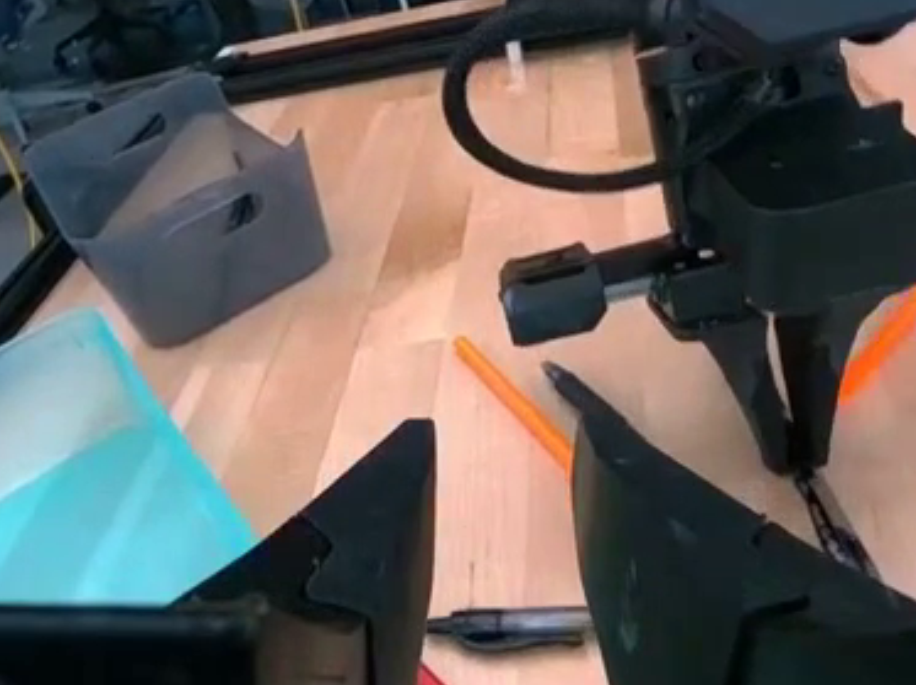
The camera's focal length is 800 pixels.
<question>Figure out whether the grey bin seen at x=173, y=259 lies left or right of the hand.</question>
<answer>Left</answer>
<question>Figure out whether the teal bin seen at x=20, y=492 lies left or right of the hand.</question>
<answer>Left</answer>
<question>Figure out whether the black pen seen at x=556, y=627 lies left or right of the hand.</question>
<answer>Right</answer>
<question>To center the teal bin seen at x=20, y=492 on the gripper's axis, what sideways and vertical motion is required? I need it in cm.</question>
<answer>21.6 cm left, 15.8 cm down</answer>
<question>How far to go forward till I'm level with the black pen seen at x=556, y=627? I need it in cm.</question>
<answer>11.7 cm</answer>
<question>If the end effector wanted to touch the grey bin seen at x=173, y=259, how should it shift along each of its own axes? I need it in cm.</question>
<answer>14.9 cm left, 5.7 cm down, 30.9 cm forward</answer>
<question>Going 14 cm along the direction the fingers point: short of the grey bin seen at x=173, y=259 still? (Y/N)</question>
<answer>Y</answer>
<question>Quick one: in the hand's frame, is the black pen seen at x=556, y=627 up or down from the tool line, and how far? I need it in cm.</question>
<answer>13.1 cm down</answer>
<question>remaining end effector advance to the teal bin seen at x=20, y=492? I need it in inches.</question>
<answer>9.5 in</answer>
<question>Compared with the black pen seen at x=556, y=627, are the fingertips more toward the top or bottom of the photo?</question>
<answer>Top</answer>
